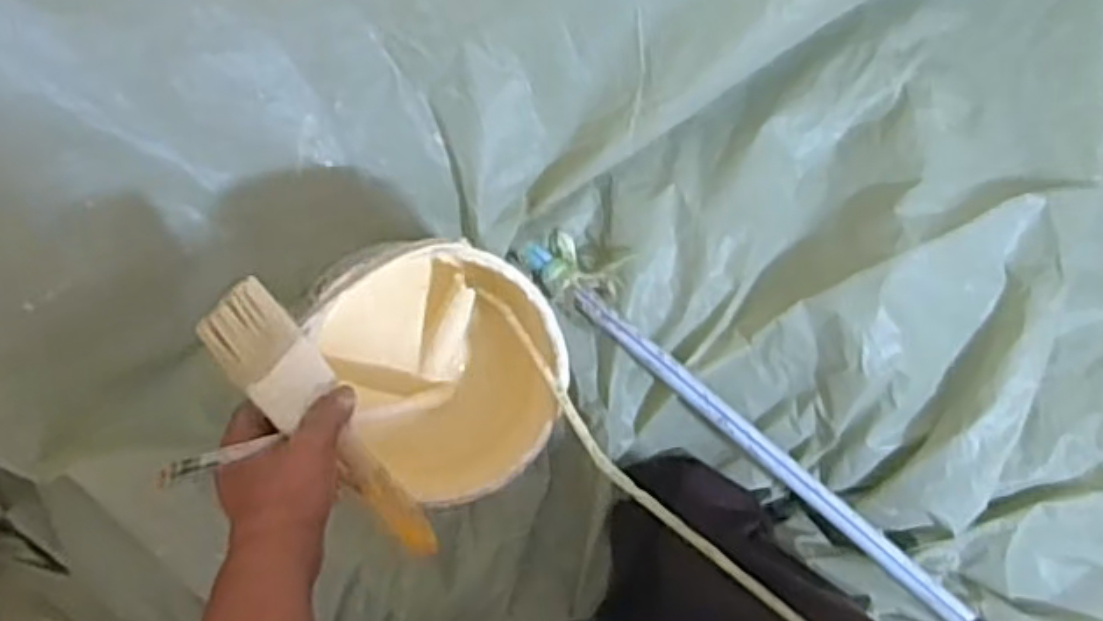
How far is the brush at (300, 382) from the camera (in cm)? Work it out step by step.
Edge pixels: (221, 299), (430, 554)
Actual size across the view ≈ 19.9 cm
Size in the image = √((430 − 221)² + (554 − 299)²) = 330 px
Focal length ≈ 980 px
Distance = focal length × actual size ÷ size in the image = 980 × 19.9 ÷ 330 = 59.1 cm
